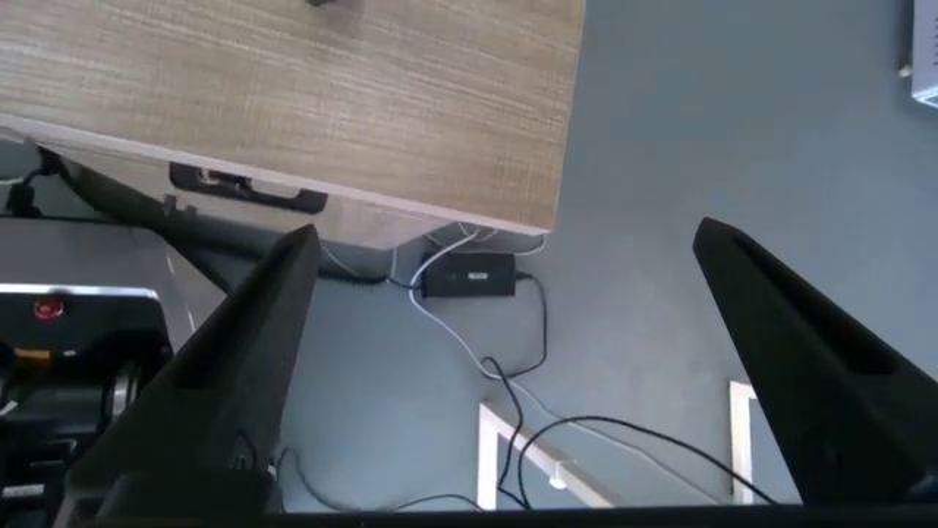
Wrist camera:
(1) How wide is the power adapter located at (463,273) where the fingers would close on it?
Solution: 9.3cm
(2) Measure longest side of the power adapter located at (463,273).
Solution: 20.8cm
(3) please estimate depth for the power adapter located at (463,273)
Solution: 104.7cm
